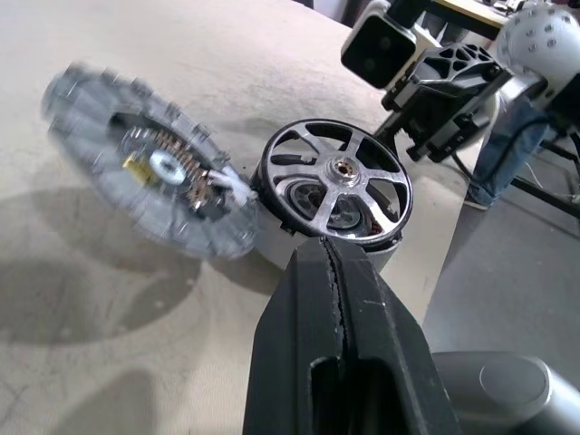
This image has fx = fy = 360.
Prompt: How far into the scene is the spot at (287, 150), counting from the camera?
Response: ~19.4 cm

Prompt: Let me know the depth of the spot at (390, 98).
Response: ~24.9 cm

Prompt: What's the 3D distance the spot at (390, 98) to the spot at (176, 150)?
Response: ~16.0 cm

Prompt: Can you see whether the spot at (176, 150) or the spot at (392, 314) is farther from the camera?
Response: the spot at (176, 150)

Prompt: Tell me the distance between the camera and the spot at (247, 243).
Response: ~15.3 cm

